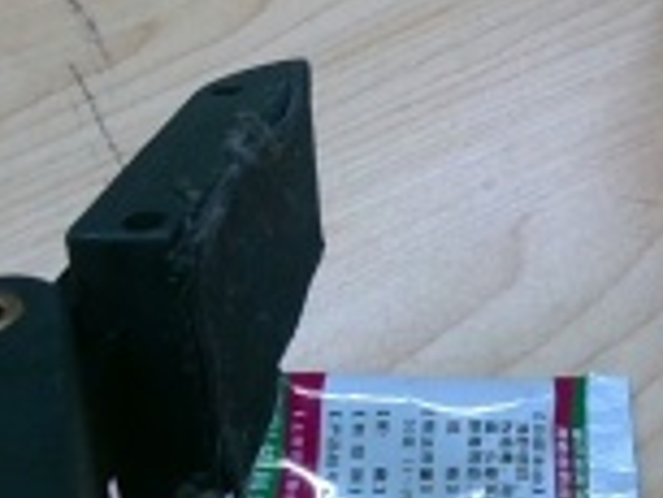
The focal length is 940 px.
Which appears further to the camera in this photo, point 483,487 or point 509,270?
point 509,270

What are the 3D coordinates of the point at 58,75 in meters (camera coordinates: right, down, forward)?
(-0.063, -0.042, 0.240)

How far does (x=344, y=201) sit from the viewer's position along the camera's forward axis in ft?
0.70

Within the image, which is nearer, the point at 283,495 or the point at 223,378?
the point at 223,378

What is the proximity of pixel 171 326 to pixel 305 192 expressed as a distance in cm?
2.9

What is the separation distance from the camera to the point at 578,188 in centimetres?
20.9

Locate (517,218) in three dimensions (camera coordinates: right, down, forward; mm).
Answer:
(42, -7, 207)

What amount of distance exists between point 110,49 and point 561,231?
0.12 metres

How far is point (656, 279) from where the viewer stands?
19.6cm

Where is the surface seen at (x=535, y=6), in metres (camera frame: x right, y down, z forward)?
(0.053, -0.064, 0.239)

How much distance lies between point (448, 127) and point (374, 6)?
4.4 centimetres

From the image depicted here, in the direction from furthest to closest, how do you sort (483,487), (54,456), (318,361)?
1. (318,361)
2. (483,487)
3. (54,456)

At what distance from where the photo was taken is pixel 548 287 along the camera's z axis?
0.20 meters

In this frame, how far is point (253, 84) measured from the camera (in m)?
0.10

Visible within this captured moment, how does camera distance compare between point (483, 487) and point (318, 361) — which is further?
point (318, 361)

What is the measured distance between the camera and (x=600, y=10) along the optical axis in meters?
0.24

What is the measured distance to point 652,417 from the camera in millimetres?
182

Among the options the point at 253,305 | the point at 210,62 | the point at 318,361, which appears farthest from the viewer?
the point at 210,62

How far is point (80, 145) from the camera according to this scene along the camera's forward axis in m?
0.23

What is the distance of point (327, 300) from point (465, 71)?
0.228 feet

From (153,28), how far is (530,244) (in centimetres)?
11.1

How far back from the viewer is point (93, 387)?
8.0cm
